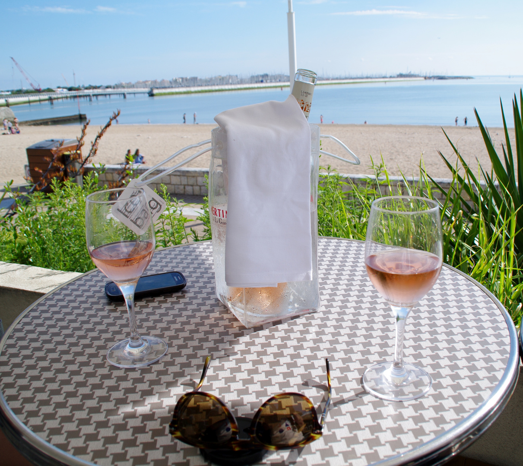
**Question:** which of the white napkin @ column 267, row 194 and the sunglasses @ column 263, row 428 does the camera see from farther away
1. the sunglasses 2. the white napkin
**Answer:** 2.

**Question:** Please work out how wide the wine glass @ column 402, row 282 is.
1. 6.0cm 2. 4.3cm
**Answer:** 1.

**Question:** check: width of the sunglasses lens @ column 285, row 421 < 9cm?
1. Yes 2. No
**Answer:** 1.

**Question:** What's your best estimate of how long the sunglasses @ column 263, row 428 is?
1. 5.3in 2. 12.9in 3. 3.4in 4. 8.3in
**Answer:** 1.

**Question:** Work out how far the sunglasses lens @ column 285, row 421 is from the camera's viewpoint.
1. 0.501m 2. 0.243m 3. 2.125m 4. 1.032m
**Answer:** 1.

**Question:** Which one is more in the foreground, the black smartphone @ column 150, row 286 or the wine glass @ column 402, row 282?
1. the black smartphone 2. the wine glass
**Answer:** 2.

